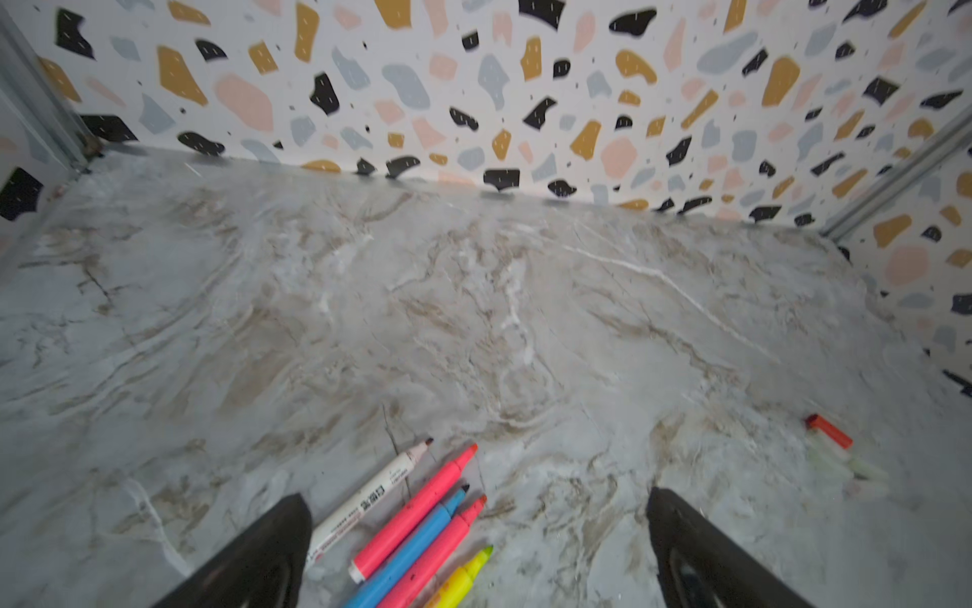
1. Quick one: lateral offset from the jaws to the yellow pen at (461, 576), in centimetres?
left: 1.2 cm
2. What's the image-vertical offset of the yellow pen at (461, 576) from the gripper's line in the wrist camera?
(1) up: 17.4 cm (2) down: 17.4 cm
2
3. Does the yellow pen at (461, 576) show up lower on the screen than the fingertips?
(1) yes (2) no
1
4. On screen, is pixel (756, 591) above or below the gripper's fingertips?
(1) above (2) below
2
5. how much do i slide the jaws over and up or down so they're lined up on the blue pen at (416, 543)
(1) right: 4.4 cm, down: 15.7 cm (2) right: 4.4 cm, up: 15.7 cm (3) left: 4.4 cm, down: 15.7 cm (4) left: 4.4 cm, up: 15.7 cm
3
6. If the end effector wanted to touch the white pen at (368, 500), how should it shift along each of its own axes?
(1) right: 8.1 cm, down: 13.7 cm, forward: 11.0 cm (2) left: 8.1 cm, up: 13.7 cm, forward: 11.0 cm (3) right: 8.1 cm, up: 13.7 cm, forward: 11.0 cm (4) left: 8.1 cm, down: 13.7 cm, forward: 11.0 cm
4
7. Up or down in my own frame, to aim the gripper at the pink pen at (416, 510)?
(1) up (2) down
2
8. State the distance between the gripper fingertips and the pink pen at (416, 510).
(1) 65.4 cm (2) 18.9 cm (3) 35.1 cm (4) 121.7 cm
2
